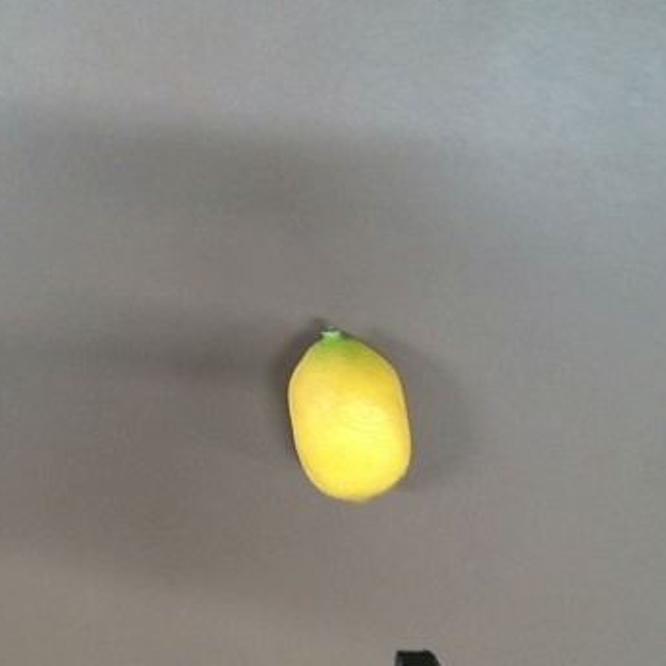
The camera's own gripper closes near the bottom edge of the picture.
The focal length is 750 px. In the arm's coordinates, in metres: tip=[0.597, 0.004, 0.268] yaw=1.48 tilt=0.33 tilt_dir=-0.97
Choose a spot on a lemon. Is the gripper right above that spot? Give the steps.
Lemon: at (352, 419)
Spot straight below the gripper: (311, 379)
Gap right in the image ≈ 0.022 m
Gap up in the image ≈ -0.017 m
Image right, in the arm's axes = (cos(yaw), sin(yaw)) = (cos(1.48), sin(1.48)) = (0.091, 0.996)
Image up, in the arm's axes = (-sin(yaw), cos(yaw)) = (-0.996, 0.091)
Move = gap right · image right + gap up · image up = 0.022 · (0.091, 0.996) + (-0.017) · (-0.996, 0.091) = (0.019, 0.020) m
New position = tip + move = (0.597, 0.004) + (0.019, 0.020) = (0.616, 0.024) m
Distance to move = √(0.019² + 0.020²) = 0.028 m
Lined up (within 0.02 m)? 0.028 ≥ 0.02, so no
